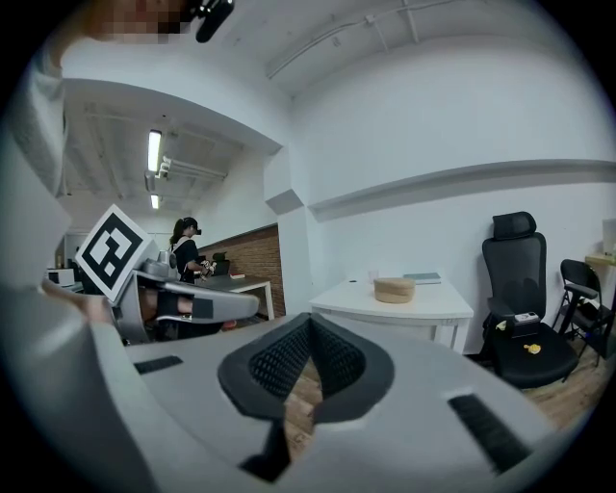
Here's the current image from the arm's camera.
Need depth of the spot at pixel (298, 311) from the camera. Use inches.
55.4in.
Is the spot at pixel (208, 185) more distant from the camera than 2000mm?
Yes.
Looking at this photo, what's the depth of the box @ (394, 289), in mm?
624mm.
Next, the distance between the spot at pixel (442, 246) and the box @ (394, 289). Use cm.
62.8cm.
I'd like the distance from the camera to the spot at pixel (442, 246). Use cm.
83.7cm.
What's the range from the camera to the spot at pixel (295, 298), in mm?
1440mm.
